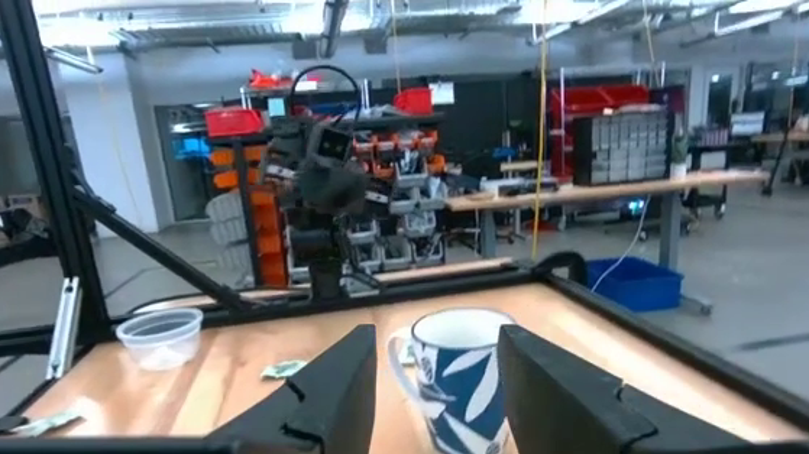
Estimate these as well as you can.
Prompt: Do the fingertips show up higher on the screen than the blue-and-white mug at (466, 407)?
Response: Yes

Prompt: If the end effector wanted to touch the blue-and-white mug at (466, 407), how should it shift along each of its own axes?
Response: Right by 1.8 in, down by 6.6 in, forward by 7.5 in

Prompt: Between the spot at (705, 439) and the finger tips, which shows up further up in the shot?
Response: The finger tips

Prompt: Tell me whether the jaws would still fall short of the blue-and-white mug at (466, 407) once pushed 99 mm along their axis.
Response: Yes

